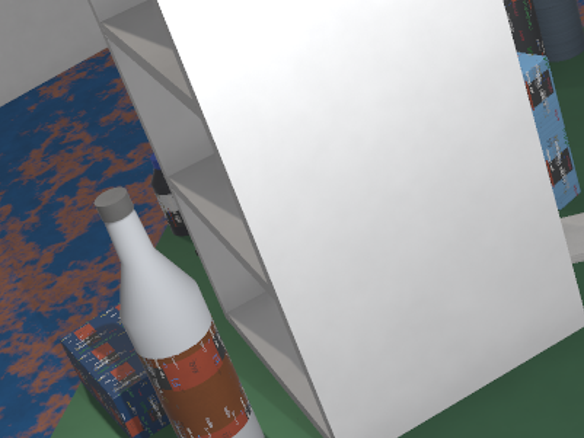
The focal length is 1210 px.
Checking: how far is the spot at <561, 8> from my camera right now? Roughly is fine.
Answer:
Approximately 161 cm
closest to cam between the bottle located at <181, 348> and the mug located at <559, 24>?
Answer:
The bottle
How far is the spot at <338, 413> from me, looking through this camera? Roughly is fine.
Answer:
Approximately 109 cm
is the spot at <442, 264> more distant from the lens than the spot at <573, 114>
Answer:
No
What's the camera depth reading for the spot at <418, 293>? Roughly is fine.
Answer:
Approximately 108 cm
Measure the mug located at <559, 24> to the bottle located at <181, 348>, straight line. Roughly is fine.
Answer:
Approximately 80 cm
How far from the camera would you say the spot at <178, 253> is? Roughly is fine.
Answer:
Approximately 155 cm
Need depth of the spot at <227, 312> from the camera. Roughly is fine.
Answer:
Approximately 136 cm
